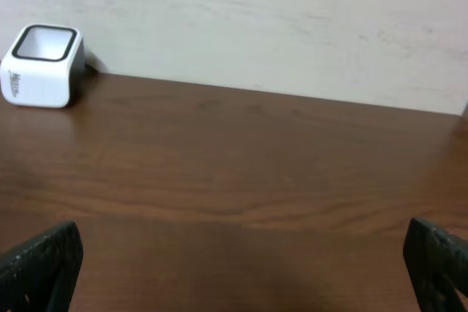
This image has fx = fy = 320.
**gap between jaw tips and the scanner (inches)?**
17.4 inches.

